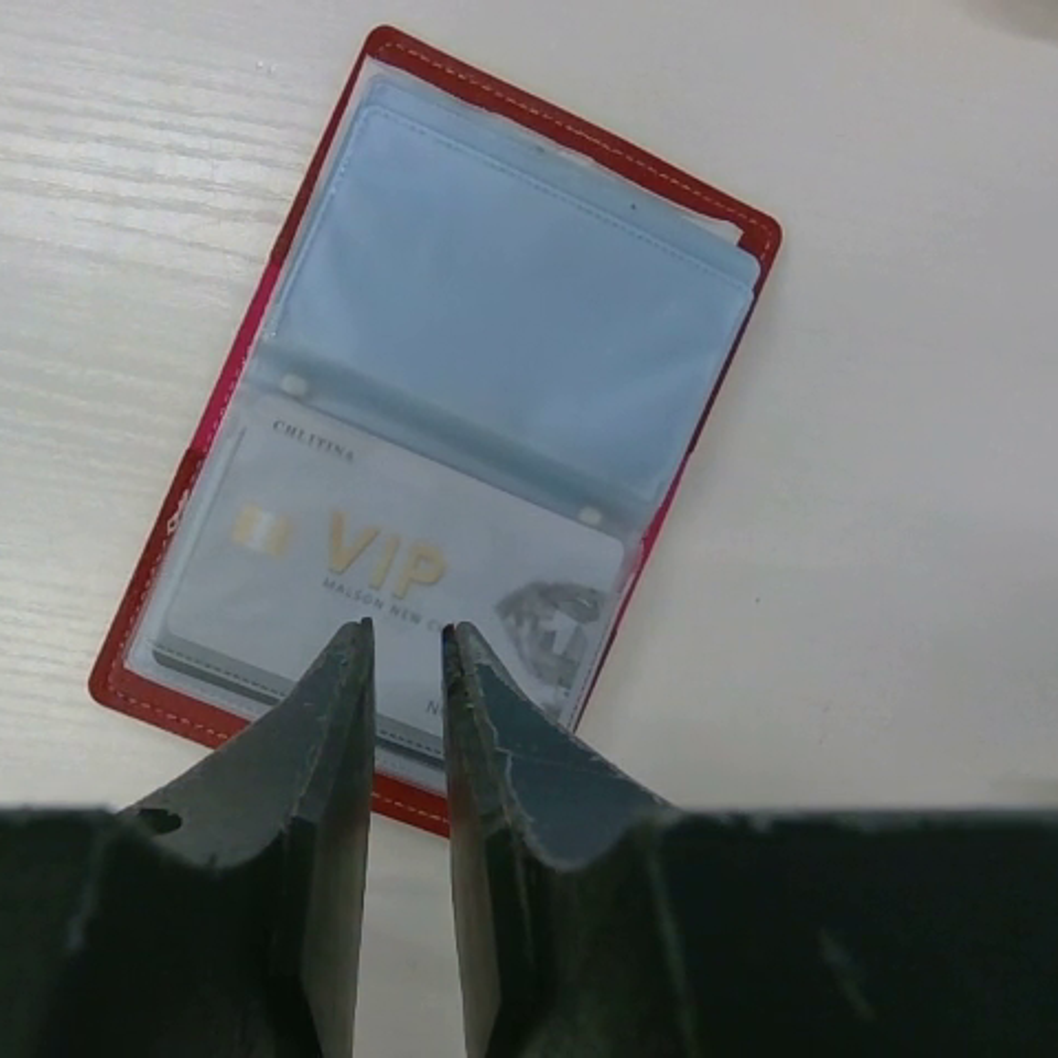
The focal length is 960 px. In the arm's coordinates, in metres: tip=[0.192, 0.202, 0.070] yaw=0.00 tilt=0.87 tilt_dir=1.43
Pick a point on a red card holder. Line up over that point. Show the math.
Red card holder: at (126, 688)
Spot straight below the gripper: (369, 606)
Gap right in the picture ≈ -0.051 m
Gap up in the picture ≈ -0.017 m
Picture right, in the arm's axes = (cos(yaw), sin(yaw)) = (cos(0.00), sin(0.00)) = (1.000, 0.000)
Picture up, in the arm's axes = (-sin(yaw), cos(yaw)) = (0.000, 1.000)
Move = gap right · picture right + gap up · picture up = -0.051 · (1.000, 0.000) + (-0.017) · (0.000, 1.000) = (-0.051, -0.017) m
Target = tip + move = (0.192, 0.202) + (-0.051, -0.017) = (0.141, 0.185) m
Length of the move = √((-0.051)² + (-0.017)²) = 0.054 m
Lined up to begin with (within 0.02 m)? 0.054 ≥ 0.02, so no
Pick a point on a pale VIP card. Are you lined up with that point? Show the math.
Pale VIP card: at (340, 530)
Spot straight below the gripper: (369, 606)
Gap right in the picture ≈ -0.006 m
Gap up in the picture ≈ 0.017 m
Picture right, in the arm's axes = (cos(yaw), sin(yaw)) = (cos(0.00), sin(0.00)) = (1.000, 0.000)
Picture up, in the arm's axes = (-sin(yaw), cos(yaw)) = (0.000, 1.000)
Move = gap right · picture right + gap up · picture up = -0.006 · (1.000, 0.000) + 0.017 · (0.000, 1.000) = (-0.006, 0.017) m
Target = tip + move = (0.192, 0.202) + (-0.006, 0.017) = (0.186, 0.219) m
Length of the move = √((-0.006)² + 0.017²) = 0.018 m
Lined up (within 0.02 m)? 0.018 < 0.02, so yes
